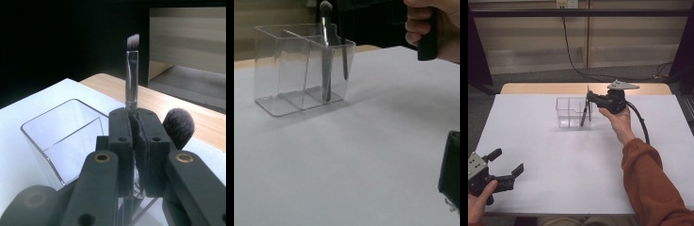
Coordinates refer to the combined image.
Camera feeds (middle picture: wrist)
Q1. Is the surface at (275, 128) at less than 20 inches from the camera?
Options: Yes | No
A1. Yes

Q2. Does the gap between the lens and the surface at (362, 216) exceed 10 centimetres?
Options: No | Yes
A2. Yes

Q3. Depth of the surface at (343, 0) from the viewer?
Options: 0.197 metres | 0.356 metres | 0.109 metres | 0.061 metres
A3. 0.356 metres

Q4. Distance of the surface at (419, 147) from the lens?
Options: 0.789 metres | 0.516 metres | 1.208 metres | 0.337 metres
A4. 0.337 metres

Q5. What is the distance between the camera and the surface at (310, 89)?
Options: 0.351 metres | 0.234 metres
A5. 0.351 metres

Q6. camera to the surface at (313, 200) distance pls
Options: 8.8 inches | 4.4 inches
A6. 8.8 inches

